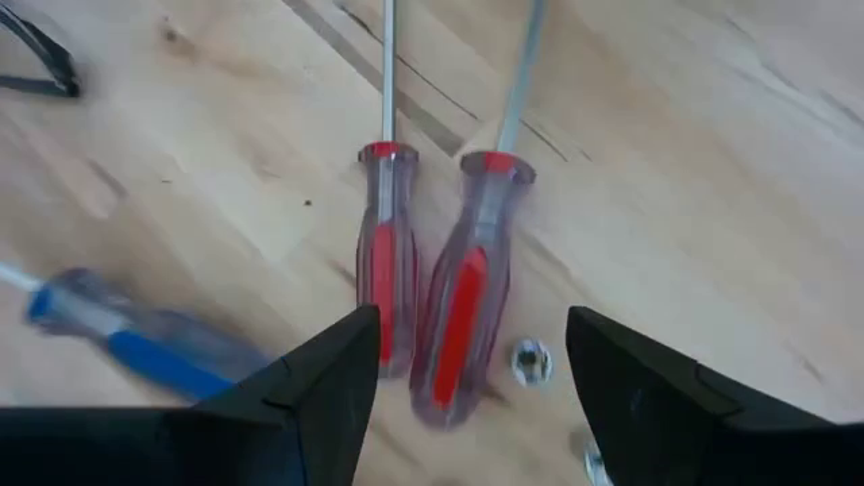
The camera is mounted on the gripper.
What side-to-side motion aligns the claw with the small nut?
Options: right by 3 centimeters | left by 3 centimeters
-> right by 3 centimeters
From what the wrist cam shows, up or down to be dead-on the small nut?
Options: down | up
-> down
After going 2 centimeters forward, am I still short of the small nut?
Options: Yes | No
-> Yes
